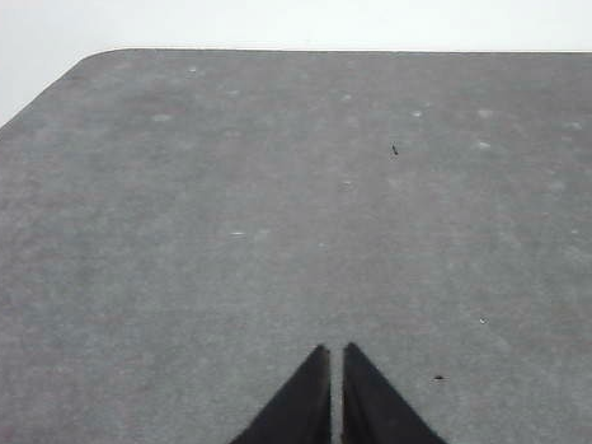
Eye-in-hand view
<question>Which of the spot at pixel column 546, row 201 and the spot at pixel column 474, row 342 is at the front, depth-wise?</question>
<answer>spot at pixel column 474, row 342</answer>
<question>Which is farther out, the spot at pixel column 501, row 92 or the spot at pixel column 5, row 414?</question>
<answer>spot at pixel column 501, row 92</answer>
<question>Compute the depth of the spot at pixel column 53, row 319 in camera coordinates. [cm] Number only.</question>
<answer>31.8</answer>
